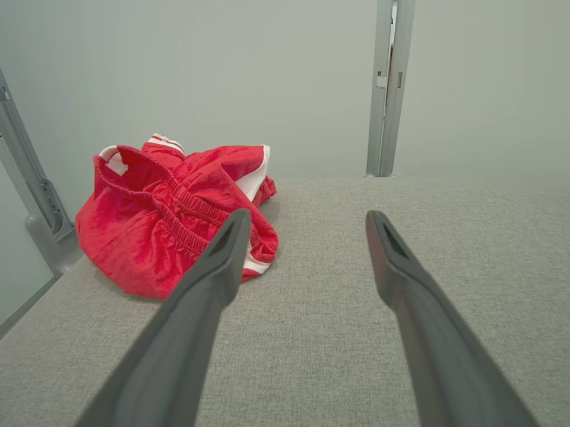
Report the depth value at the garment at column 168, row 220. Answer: approximately 11.1 inches
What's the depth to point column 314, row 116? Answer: approximately 28.8 inches
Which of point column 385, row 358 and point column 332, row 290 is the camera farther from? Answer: point column 332, row 290
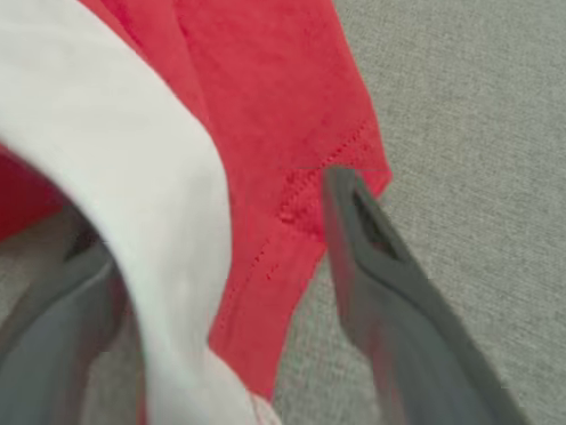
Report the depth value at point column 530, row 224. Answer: approximately 7.8 inches
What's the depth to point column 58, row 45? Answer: approximately 4.2 inches
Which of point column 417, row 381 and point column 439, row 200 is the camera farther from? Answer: point column 439, row 200
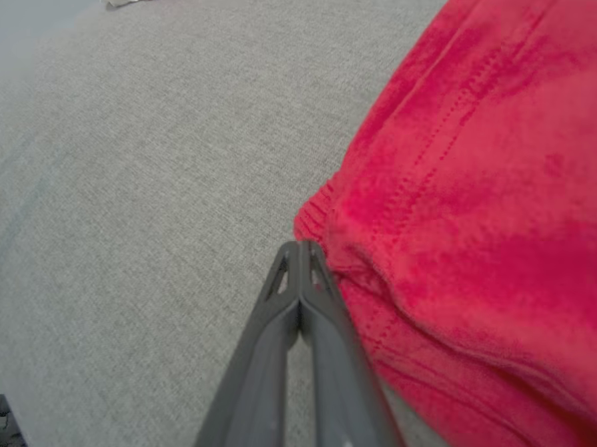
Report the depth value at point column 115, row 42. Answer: approximately 10.6 inches
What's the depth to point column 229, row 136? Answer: approximately 6.8 inches
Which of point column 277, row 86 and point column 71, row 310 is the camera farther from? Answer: point column 277, row 86
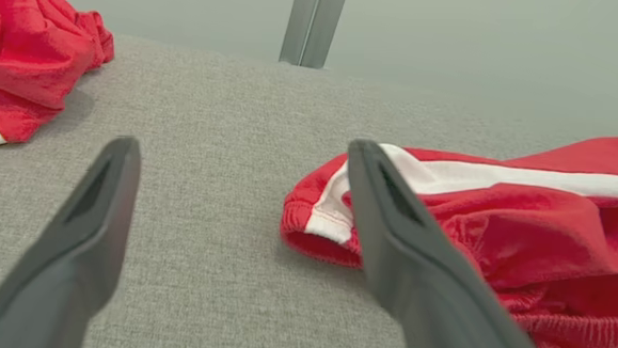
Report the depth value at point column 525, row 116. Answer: approximately 20.4 inches
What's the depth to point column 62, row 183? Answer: approximately 10.4 inches
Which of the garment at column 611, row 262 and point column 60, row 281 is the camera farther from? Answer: the garment at column 611, row 262
